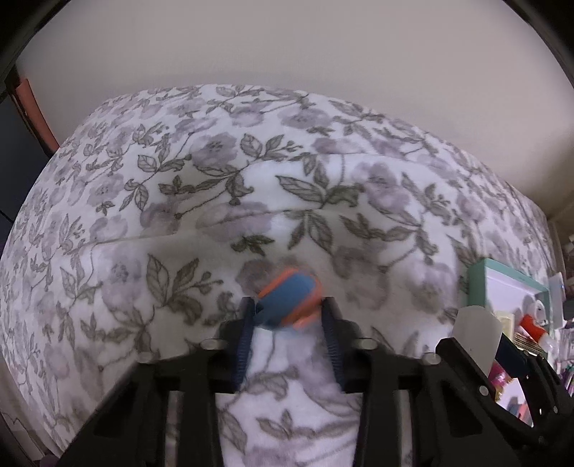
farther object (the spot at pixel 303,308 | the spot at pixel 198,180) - the spot at pixel 198,180
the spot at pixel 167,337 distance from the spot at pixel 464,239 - 13.4 inches
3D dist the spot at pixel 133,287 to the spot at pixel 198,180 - 5.3 inches
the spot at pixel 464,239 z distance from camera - 8.2 inches
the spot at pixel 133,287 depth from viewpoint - 6.8 inches
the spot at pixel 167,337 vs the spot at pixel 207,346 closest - the spot at pixel 207,346
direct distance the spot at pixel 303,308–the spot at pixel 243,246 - 4.2 inches
